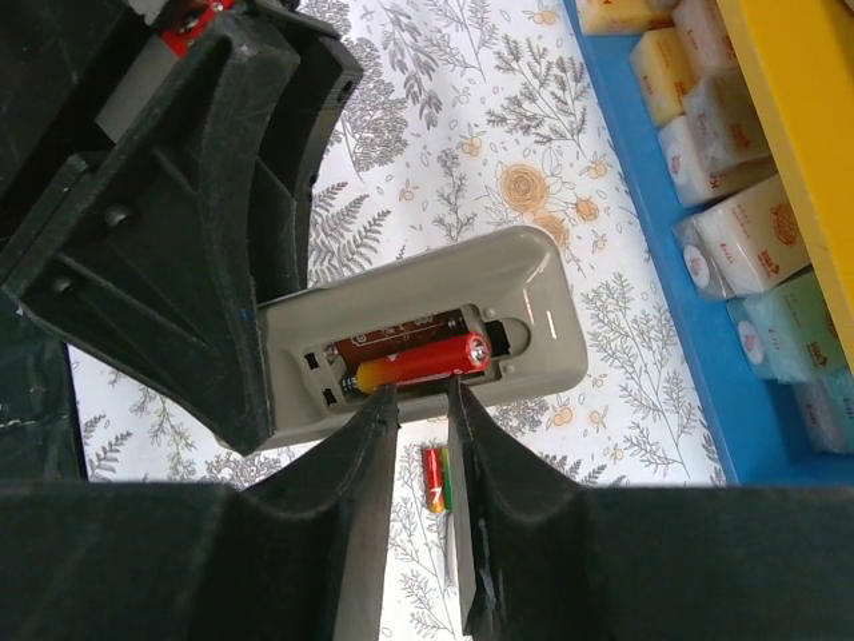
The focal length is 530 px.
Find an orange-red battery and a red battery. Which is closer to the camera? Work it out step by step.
Orange-red battery: at (461, 354), depth ≈ 13.9 cm
Red battery: at (431, 454), depth ≈ 36.1 cm
Comparison: 13.9 < 36.1
Closer to the camera: orange-red battery
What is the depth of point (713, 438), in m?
0.415
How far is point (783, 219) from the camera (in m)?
0.374
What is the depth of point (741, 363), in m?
0.416
